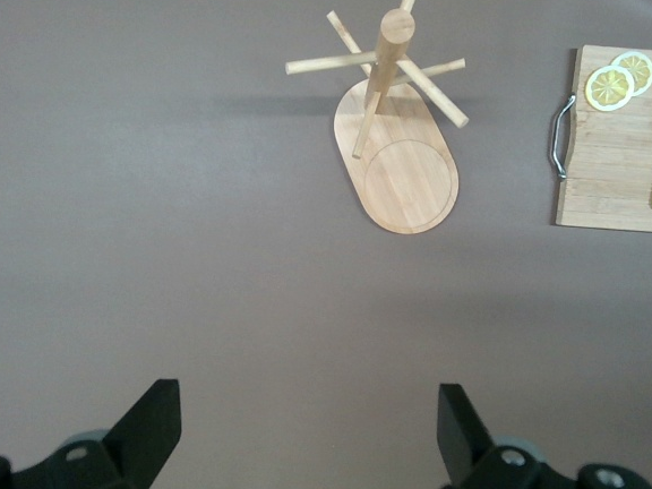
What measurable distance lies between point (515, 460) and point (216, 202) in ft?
1.849

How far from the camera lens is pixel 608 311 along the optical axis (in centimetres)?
61.5

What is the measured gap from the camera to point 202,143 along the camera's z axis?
610 millimetres

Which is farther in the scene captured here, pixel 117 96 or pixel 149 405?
pixel 117 96

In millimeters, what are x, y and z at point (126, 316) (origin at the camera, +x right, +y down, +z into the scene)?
(-289, 104, 642)

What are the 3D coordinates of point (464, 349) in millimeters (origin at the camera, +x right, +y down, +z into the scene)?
(201, 152, 629)

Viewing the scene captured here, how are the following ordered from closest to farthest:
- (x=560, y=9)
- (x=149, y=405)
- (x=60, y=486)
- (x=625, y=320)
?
(x=60, y=486) < (x=149, y=405) < (x=560, y=9) < (x=625, y=320)

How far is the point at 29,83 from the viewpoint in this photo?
0.608m

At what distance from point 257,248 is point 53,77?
36.5cm

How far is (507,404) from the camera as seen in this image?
63.6 cm

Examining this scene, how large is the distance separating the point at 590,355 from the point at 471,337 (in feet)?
0.578

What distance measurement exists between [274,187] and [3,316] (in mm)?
440

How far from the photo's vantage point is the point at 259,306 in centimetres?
63.3

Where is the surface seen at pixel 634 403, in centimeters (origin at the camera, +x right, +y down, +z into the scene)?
(45.4, 23.4, 62.9)

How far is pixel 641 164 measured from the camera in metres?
0.576

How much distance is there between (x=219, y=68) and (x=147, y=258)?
284mm

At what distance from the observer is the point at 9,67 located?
23.89 inches

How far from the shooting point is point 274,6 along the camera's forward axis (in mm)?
586

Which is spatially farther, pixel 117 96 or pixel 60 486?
pixel 117 96

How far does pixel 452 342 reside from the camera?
0.629 meters

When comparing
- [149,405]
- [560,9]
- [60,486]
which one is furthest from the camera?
[560,9]

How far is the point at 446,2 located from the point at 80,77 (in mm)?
508

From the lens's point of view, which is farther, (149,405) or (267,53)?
(267,53)
